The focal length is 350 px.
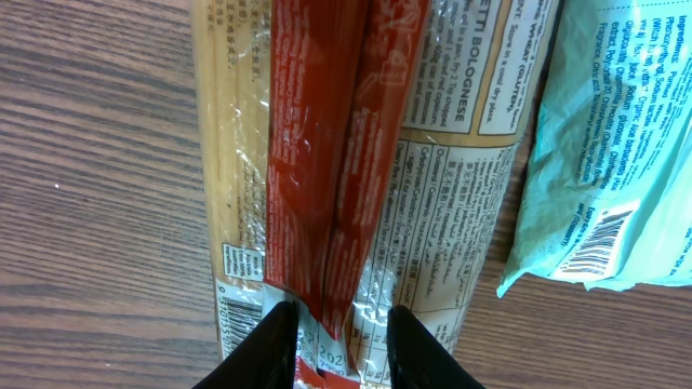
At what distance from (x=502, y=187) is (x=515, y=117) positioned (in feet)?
0.062

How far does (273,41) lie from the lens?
6.6 centimetres

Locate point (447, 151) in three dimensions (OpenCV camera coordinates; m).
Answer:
(0.022, -0.009, 0.076)

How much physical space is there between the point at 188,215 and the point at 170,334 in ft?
0.198

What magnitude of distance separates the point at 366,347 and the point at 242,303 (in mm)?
38

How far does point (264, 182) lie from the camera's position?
8.4 centimetres

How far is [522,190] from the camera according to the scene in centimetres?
11.5

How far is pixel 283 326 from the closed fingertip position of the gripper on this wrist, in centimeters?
1.8

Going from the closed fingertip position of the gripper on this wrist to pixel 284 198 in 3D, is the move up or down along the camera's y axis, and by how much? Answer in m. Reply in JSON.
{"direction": "up", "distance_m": 0.034}

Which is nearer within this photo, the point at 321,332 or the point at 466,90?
the point at 466,90

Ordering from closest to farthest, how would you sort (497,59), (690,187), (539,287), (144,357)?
(497,59) → (690,187) → (539,287) → (144,357)

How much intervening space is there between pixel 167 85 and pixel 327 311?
0.267 feet

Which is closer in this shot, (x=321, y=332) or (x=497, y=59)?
(x=497, y=59)

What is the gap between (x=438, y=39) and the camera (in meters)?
0.066

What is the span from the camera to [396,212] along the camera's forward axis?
83 millimetres

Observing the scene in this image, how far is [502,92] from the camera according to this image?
7.3cm

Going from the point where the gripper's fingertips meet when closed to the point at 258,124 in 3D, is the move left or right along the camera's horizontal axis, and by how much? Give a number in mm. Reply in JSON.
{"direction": "left", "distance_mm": 19}

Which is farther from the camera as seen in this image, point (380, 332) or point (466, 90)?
point (380, 332)

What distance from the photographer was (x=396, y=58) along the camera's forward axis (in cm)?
6.3

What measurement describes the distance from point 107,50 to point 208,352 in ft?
0.403

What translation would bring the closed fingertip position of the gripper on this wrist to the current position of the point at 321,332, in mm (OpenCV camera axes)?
(-5, 2, -3)

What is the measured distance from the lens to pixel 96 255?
0.132 metres

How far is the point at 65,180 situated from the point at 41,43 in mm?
44

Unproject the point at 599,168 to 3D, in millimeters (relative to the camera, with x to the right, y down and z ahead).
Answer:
(66, -6, 89)

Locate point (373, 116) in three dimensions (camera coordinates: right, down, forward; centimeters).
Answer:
(0.6, -1.5, 6.7)

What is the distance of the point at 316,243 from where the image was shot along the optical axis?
0.266 ft

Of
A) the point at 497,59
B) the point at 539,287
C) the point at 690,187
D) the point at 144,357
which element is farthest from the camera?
the point at 144,357
